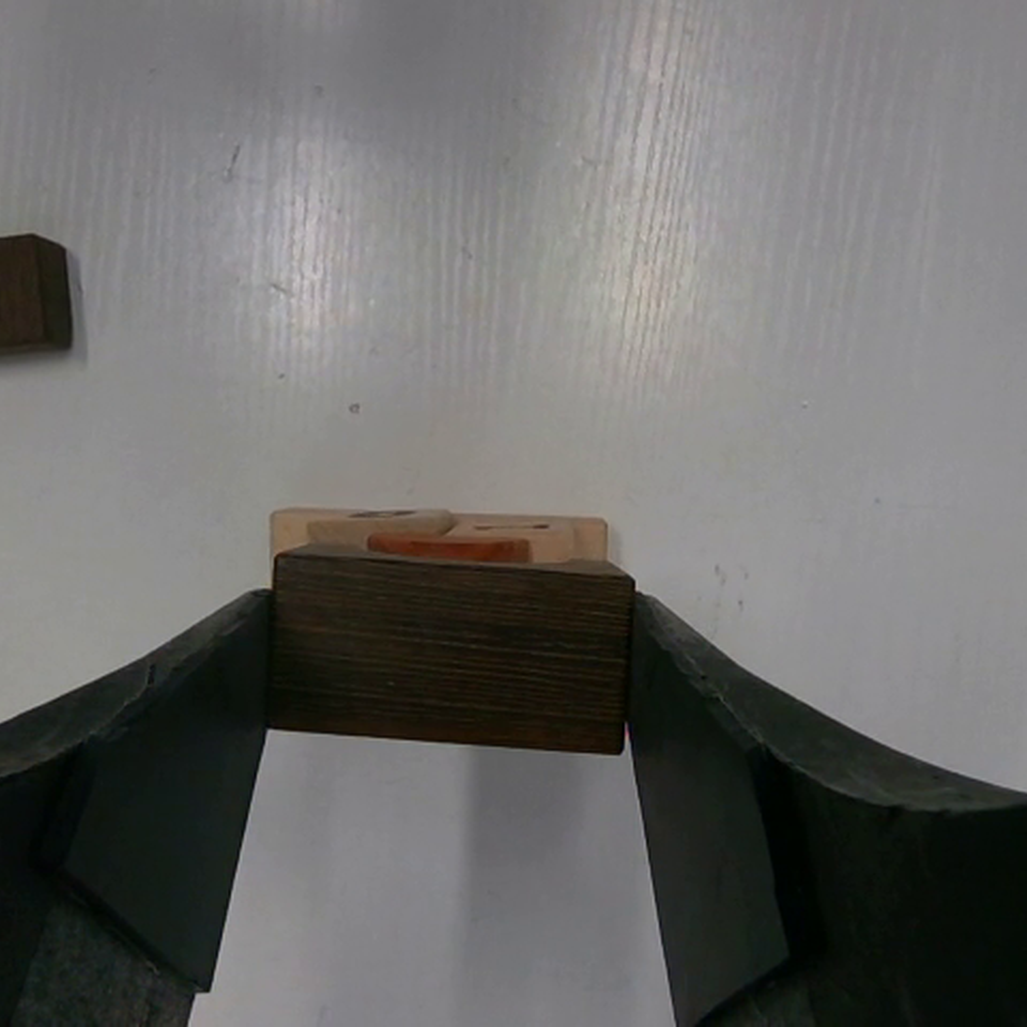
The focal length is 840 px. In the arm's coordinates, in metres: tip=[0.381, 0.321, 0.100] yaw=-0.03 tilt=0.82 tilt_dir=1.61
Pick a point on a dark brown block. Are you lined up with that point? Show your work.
Dark brown block: pixel (452, 649)
Spot straight below the gripper: (449, 613)
Offset right in the image ≈ 0.002 m
Offset up in the image ≈ -0.003 m
Image right, in the arm's axes = (cos(yaw), sin(yaw)) = (cos(-0.03), sin(-0.03)) = (1.000, -0.030)
Image up, in the arm's axes = (-sin(yaw), cos(yaw)) = (0.030, 1.000)
Move = offset right × image right + offset up × image up = 0.002 × (1.000, -0.030) + (-0.003) × (0.030, 1.000) = (0.002, -0.003) m
Goal = tip + move = (0.381, 0.321) + (0.002, -0.003) = (0.383, 0.318) m
Distance to move = √(0.002² + (-0.003)²) = 0.004 m
Lined up (within 0.02 m)? 0.004 < 0.02, so yes
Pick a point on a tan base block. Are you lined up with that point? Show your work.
Tan base block: pixel (313, 520)
Spot straight below the gripper: (449, 613)
Offset right in the image ≈ -0.044 m
Offset up in the image ≈ 0.011 m
Image right, in the arm's axes = (cos(yaw), sin(yaw)) = (cos(-0.03), sin(-0.03)) = (1.000, -0.030)
Image up, in the arm's axes = (-sin(yaw), cos(yaw)) = (0.030, 1.000)
Move = offset right × image right + offset up × image up = -0.044 × (1.000, -0.030) + 0.011 × (0.030, 1.000) = (-0.044, 0.012) m
Goal = tip + move = (0.381, 0.321) + (-0.044, 0.012) = (0.337, 0.333) m
Distance to move = √((-0.044)² + 0.012²) = 0.046 m
Lined up (within 0.02 m)? 0.046 ≥ 0.02, so no
